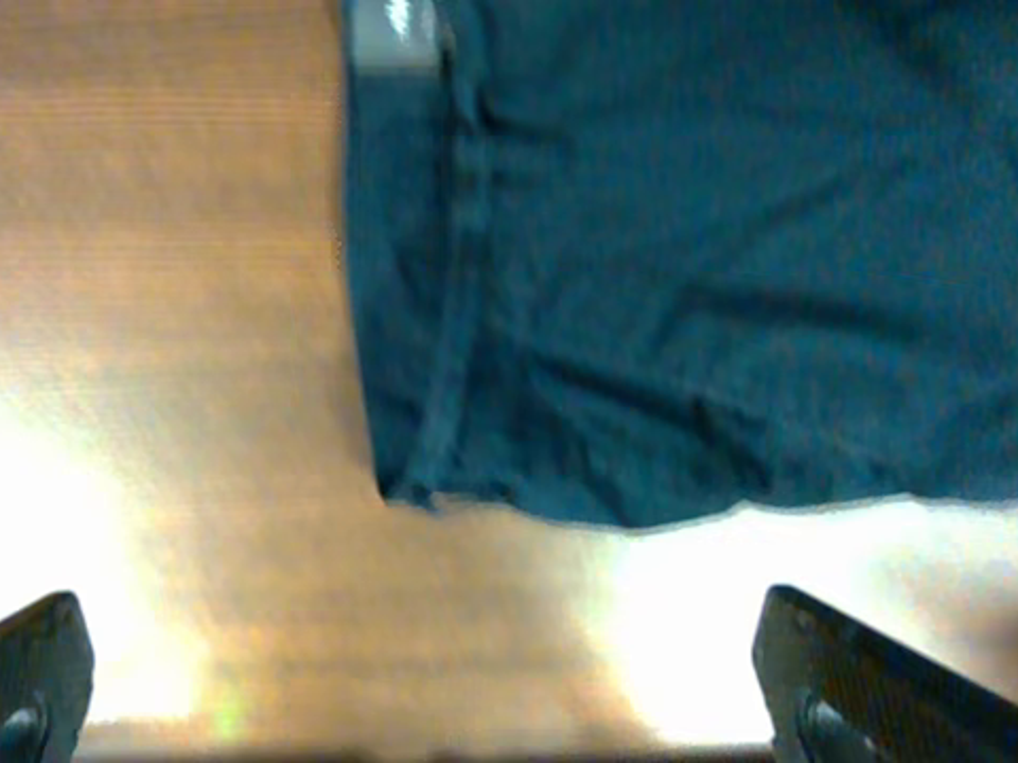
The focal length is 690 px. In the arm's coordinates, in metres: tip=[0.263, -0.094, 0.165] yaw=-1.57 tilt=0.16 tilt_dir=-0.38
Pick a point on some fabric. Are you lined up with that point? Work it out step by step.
Fabric: at (726, 215)
Spot straight below the gripper: (400, 335)
Error right in the picture ~ 0.115 m
Error up in the picture ~ 0.044 m
Picture right, in the arm's axes = (cos(yaw), sin(yaw)) = (cos(-1.57), sin(-1.57)) = (0.001, -1.000)
Picture up, in the arm's axes = (-sin(yaw), cos(yaw)) = (1.000, 0.001)
Move = error right * picture right + error up * picture up = 0.115 * (0.001, -1.000) + 0.044 * (1.000, 0.001) = (0.044, -0.115) m
Goal = tip + move = (0.263, -0.094) + (0.044, -0.115) = (0.307, -0.209) m
Length of the move = sqrt(0.044**2 + (-0.115)**2) = 0.123 m
Lined up (within 0.02 m)? 0.123 >= 0.02, so no
